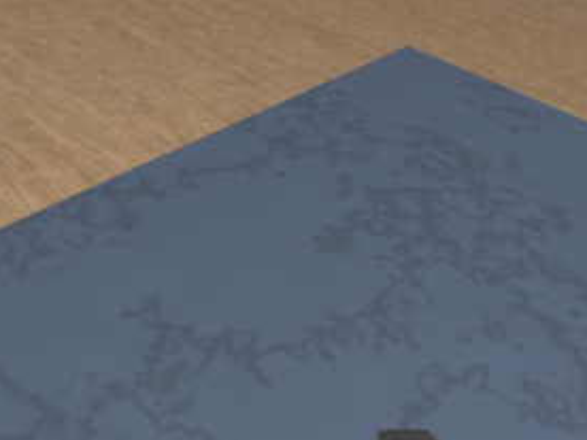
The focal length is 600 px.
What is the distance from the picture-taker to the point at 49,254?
35.5 centimetres

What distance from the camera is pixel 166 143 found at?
211.1 cm

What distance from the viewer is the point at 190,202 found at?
41.5 centimetres

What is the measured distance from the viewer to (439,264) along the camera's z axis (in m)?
0.410

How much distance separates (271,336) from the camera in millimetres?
338

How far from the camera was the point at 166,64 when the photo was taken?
2571mm

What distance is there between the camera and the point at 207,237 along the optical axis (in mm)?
391
